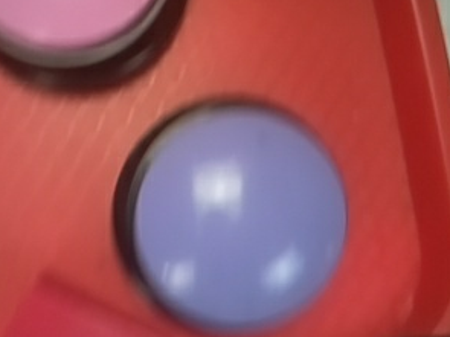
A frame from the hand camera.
Q1. Planning a pinch grasp on the purple button: how wide is it?
A1. ~7.4 cm.

Q2. What's the depth of the purple button in this frame?
A2. ~16.0 cm.

